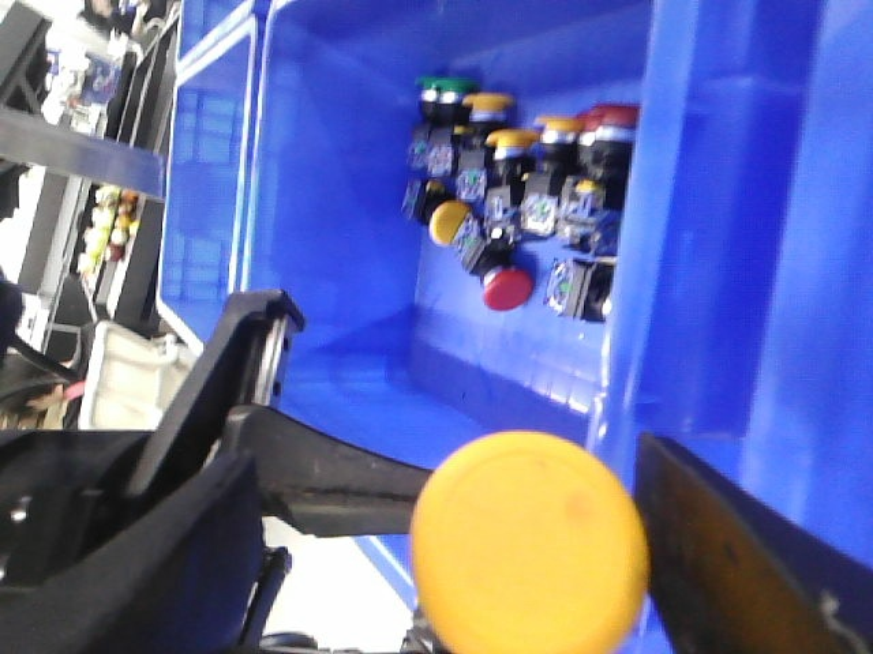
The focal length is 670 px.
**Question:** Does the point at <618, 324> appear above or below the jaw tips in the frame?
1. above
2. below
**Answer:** 1. above

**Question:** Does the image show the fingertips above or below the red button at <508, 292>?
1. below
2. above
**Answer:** 1. below

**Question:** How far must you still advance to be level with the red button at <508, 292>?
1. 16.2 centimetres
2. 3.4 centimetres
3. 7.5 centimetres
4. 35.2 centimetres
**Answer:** 4. 35.2 centimetres

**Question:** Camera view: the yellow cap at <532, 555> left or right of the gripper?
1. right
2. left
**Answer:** 1. right

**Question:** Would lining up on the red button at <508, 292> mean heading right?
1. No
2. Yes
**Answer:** 2. Yes

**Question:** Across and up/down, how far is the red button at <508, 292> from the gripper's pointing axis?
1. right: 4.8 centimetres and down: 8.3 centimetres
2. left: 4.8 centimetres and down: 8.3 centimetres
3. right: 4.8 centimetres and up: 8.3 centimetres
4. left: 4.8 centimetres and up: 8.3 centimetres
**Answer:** 1. right: 4.8 centimetres and down: 8.3 centimetres

